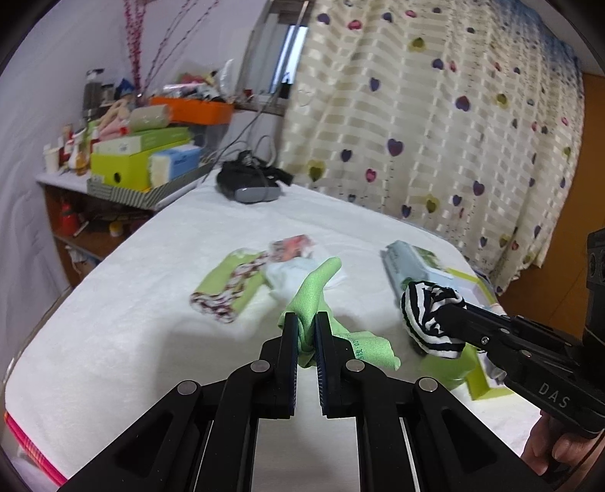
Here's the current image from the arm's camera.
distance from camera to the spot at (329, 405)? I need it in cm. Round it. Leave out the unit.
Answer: 6
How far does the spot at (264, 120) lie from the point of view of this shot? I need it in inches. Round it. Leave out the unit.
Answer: 31
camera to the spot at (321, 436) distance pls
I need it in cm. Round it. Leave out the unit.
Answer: 15
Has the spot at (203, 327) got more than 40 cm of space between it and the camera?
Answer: No
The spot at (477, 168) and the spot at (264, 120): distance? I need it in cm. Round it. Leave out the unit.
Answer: 87
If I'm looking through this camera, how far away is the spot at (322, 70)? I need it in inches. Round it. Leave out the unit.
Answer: 22
